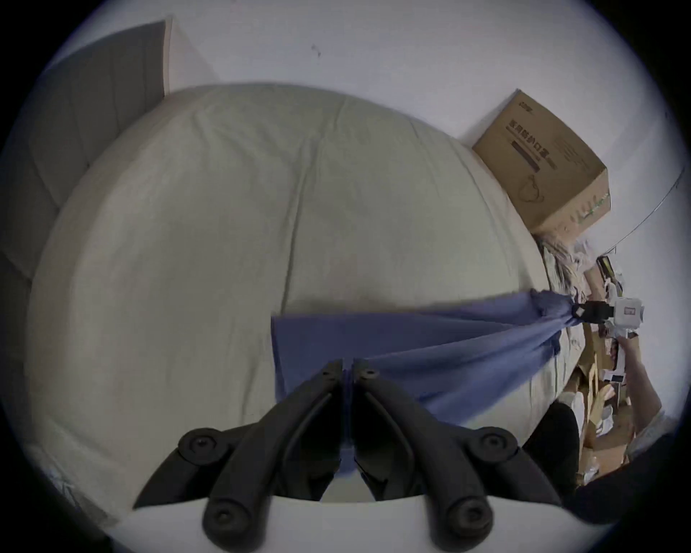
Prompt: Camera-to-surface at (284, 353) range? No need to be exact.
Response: About 18 centimeters.

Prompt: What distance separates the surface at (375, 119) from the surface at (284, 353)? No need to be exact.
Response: About 68 centimeters.

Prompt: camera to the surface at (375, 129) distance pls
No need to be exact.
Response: About 47 centimeters.

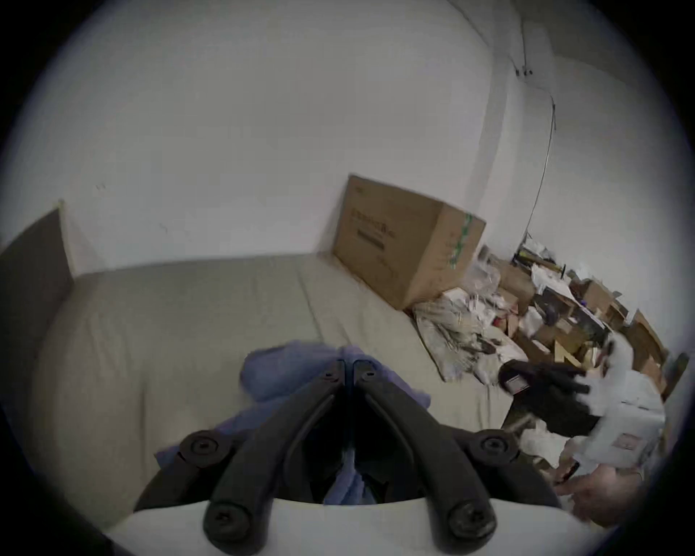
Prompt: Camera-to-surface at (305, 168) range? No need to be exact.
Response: About 89 centimeters.

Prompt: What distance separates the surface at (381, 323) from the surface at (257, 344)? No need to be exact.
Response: About 44 centimeters.

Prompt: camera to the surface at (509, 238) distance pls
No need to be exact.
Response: About 221 centimeters.

